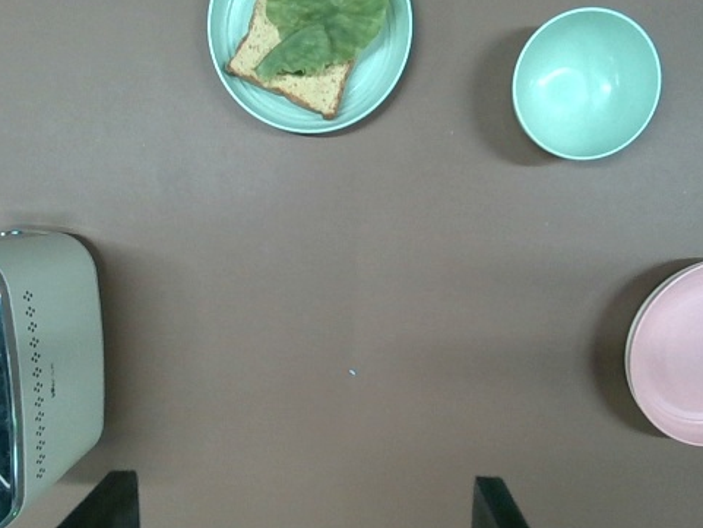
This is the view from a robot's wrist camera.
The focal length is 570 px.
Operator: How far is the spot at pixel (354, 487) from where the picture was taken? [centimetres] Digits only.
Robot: 62.6
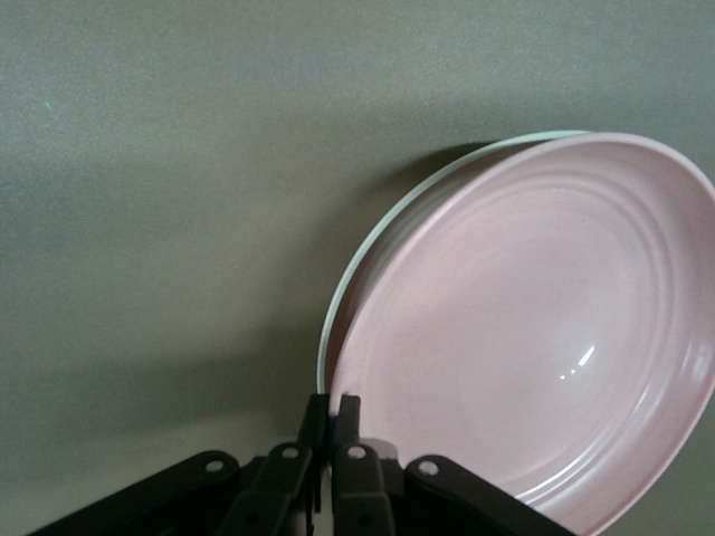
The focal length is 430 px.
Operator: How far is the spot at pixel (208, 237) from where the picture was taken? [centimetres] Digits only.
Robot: 17.2
